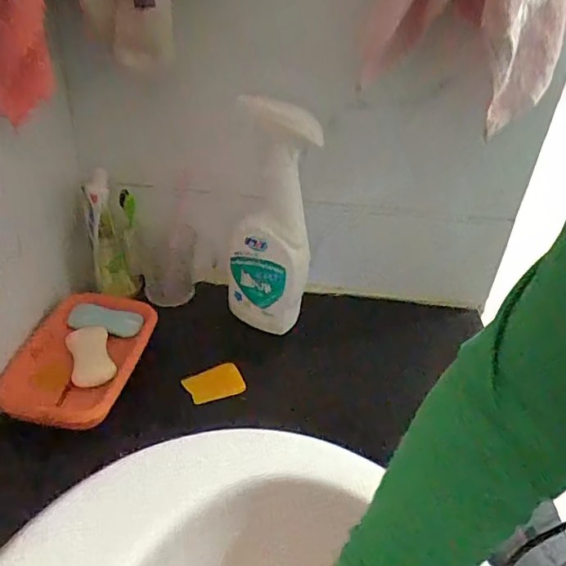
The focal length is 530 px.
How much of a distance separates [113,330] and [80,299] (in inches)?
2.28

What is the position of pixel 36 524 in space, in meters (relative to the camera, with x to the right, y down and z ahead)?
(-0.203, 0.199, 0.440)

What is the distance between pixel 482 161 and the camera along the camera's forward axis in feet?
1.992

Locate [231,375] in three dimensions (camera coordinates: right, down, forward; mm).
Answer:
(-57, 103, 595)

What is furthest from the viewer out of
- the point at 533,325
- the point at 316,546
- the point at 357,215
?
the point at 357,215

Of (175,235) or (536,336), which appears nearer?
(536,336)

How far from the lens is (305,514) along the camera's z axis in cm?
50.4

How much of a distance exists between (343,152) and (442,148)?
0.356ft

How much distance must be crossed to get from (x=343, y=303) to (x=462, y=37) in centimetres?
36.2

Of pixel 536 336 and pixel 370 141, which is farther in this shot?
pixel 370 141

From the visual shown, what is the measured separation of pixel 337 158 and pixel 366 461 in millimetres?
326

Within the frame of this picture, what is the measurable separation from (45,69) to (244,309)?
0.340 m

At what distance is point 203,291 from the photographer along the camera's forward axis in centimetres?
73.3

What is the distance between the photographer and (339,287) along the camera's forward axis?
75.4cm

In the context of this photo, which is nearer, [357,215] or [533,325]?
[533,325]

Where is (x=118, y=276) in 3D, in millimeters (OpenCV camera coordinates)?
(-212, -9, 688)

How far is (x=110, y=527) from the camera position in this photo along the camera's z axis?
0.437 metres

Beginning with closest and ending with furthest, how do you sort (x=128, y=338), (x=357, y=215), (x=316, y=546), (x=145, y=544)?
1. (x=145, y=544)
2. (x=316, y=546)
3. (x=128, y=338)
4. (x=357, y=215)

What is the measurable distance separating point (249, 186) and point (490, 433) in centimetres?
33.8

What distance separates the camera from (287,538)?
50.0 centimetres

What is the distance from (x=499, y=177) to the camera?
0.629 metres

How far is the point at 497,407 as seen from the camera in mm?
336

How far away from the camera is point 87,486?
470mm
